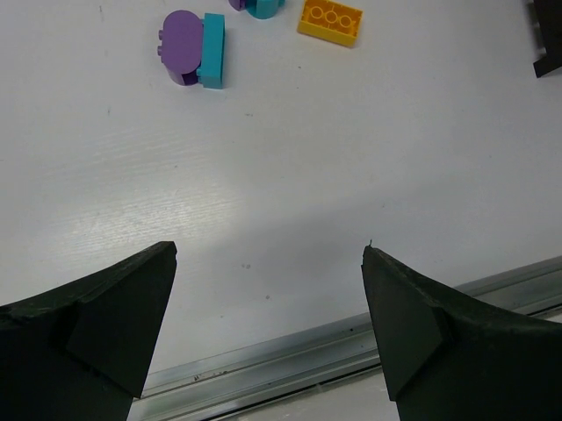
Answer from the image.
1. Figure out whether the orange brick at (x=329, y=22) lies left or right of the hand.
Right.
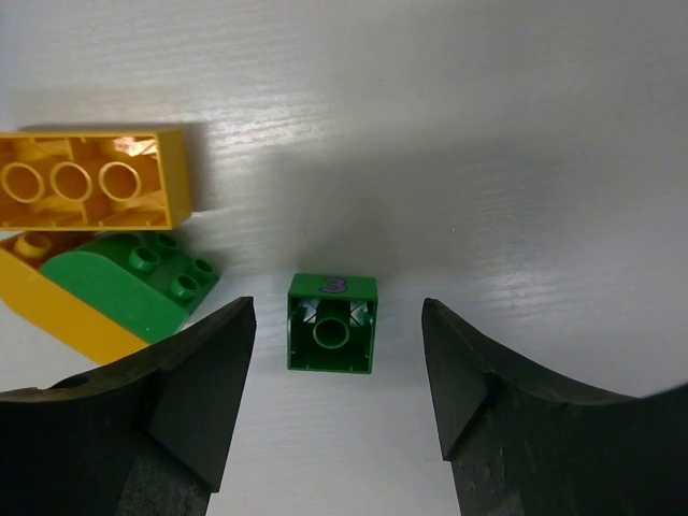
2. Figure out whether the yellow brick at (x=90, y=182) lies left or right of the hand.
Left.
